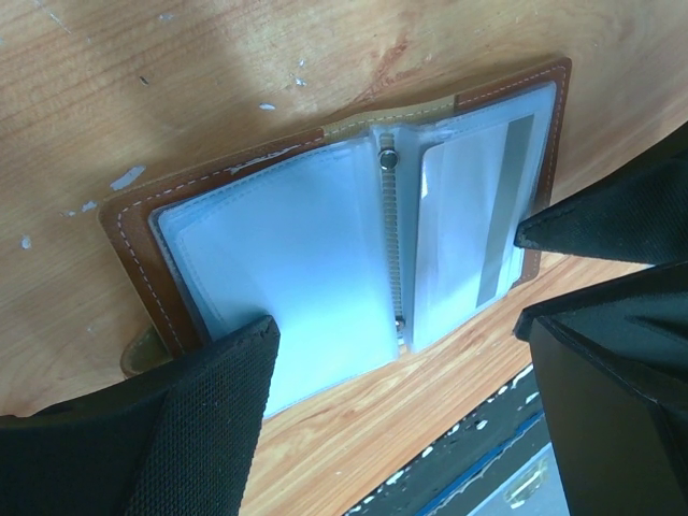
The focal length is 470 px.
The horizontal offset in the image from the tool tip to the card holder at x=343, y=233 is 0.7 in left.
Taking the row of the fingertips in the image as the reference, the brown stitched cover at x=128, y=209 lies above it.
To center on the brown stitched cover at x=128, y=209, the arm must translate left.
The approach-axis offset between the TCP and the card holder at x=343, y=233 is 0.7 in.
